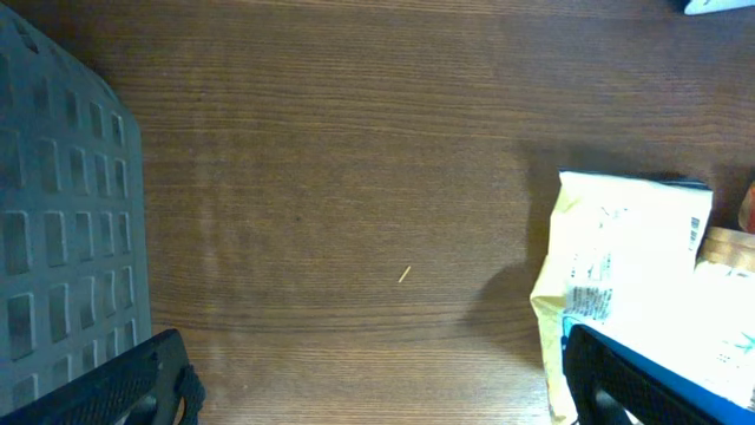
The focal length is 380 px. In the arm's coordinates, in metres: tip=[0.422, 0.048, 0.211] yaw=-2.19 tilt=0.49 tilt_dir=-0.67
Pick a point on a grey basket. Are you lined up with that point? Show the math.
Grey basket: pixel (74, 291)
Spot straight below the gripper: (371, 263)
Gap right in the image ≈ -0.170 m
Gap up in the image ≈ -0.008 m
Image right, in the arm's axes = (cos(yaw), sin(yaw)) = (cos(-2.19), sin(-2.19)) = (-0.580, -0.814)
Image up, in the arm's axes = (-sin(yaw), cos(yaw)) = (0.814, -0.580)
Move = gap right × image right + gap up × image up = -0.170 × (-0.580, -0.814) + (-0.008) × (0.814, -0.580) = (0.092, 0.143) m
Target = tip + move = (0.422, 0.048) + (0.092, 0.143) = (0.514, 0.191) m
Length of the move = √(0.092² + 0.143²) = 0.170 m
Lined up (within 0.02 m)? 0.170 ≥ 0.02, so no
